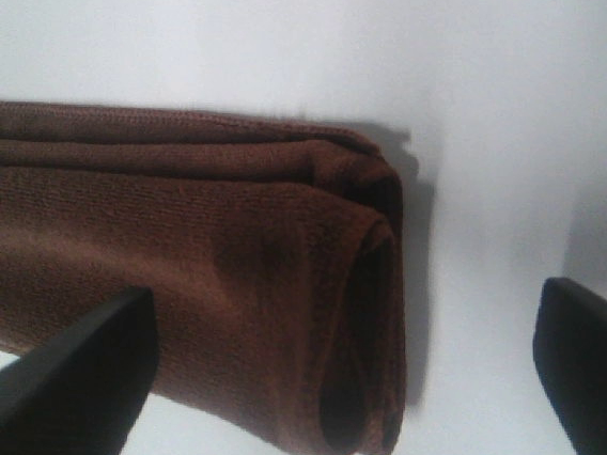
how far to the towel located at (165,193) from gripper tips in each direction
(Unit: mm)
54 left, 10 up, 55 forward
